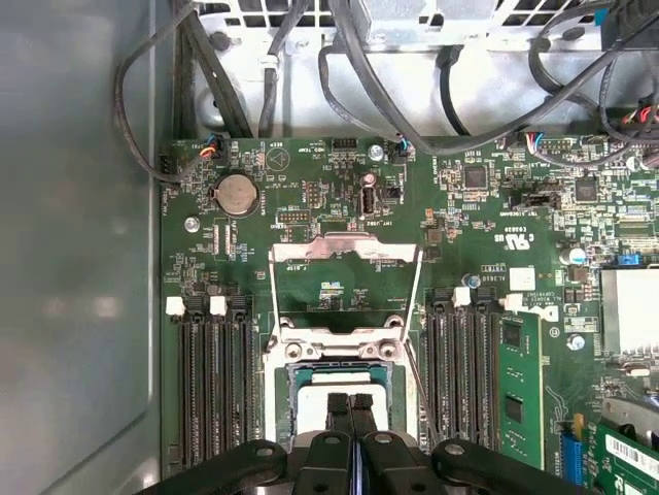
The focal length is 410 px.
[request] Depth of the spot at pixel x=195, y=324 from the viewer, in inches? Roughly is fine. Don't use digits.
[reply] eight inches
[request] How far is it from the spot at pixel x=116, y=226 over to the spot at pixel x=480, y=64, in inches? Roughly is fine. Don't use digits.
[reply] eight inches
[request] depth of the spot at pixel x=554, y=242
In inches, please. Roughly is fine. Don't use digits.
[reply] eight inches
[request] how far apart the spot at pixel x=252, y=93 and the spot at pixel x=204, y=326
In inches, please. Roughly is fine. Don't use digits.
[reply] five inches
[request] What depth would a depth sensor at the camera report for the spot at pixel x=530, y=113, in inches? Roughly is fine. Don't use digits.
[reply] eight inches
[request] Is the spot at pixel x=204, y=326 more remote from the camera than the spot at pixel x=116, y=226? True or false?
[reply] true
[request] Next, the distance between the spot at pixel x=530, y=113 and the spot at pixel x=195, y=324. In inches, please. Roughly is fine. Don't use digits.
[reply] eight inches
